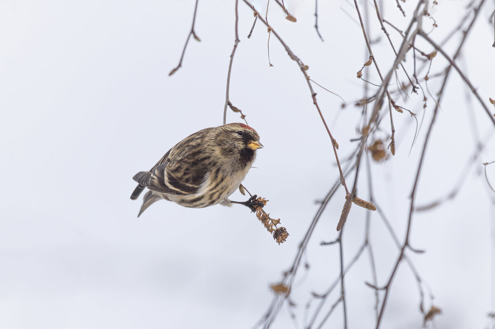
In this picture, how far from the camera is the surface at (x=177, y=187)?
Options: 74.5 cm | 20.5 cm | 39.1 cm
39.1 cm

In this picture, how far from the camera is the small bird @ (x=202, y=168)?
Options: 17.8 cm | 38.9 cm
38.9 cm

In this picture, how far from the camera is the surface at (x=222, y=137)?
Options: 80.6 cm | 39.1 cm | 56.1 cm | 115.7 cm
39.1 cm

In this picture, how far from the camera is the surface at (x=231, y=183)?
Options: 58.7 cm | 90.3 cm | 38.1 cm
38.1 cm

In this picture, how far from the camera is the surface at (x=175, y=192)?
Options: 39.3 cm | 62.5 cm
39.3 cm

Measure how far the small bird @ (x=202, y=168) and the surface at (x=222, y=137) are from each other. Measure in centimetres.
2.7 cm

